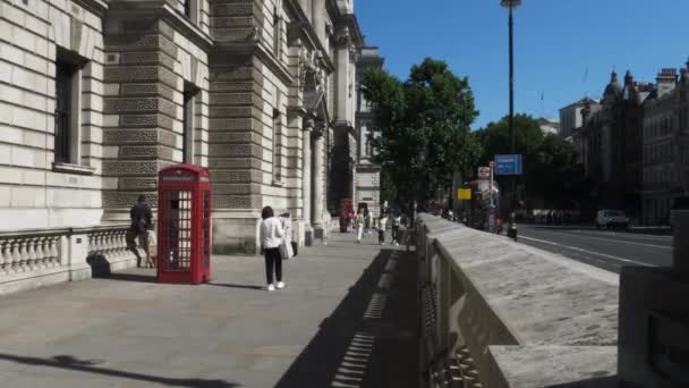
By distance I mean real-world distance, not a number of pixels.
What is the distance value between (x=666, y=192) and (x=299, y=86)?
57.0 meters

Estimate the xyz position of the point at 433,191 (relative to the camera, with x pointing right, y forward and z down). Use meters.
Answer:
(9.25, 71.06, -0.29)

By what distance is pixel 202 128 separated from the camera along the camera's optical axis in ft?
69.7

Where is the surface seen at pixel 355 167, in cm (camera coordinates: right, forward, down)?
(106, 6744, -263)

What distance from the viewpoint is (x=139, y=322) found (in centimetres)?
888

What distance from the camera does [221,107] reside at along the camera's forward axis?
853 inches

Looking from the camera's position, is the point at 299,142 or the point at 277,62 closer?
the point at 277,62

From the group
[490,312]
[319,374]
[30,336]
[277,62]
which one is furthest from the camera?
[277,62]

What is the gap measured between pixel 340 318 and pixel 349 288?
12.1 feet

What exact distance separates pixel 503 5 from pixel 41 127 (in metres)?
20.3

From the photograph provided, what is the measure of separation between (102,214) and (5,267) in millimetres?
5918

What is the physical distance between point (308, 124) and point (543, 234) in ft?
67.8

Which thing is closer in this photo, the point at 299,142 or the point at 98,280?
the point at 98,280

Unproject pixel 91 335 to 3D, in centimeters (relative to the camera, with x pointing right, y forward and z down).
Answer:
(-296, 798, 165)

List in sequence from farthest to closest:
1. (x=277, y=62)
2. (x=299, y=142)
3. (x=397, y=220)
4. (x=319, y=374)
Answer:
(x=397, y=220)
(x=299, y=142)
(x=277, y=62)
(x=319, y=374)

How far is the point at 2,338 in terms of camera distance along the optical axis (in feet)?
25.0

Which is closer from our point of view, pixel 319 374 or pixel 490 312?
pixel 490 312

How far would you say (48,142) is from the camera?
14086 mm

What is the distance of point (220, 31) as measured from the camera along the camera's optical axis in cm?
2178

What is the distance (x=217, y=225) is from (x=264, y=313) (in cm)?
1140

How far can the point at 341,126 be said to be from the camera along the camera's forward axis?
56.7 meters

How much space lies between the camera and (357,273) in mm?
16625

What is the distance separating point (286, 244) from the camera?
12844 mm
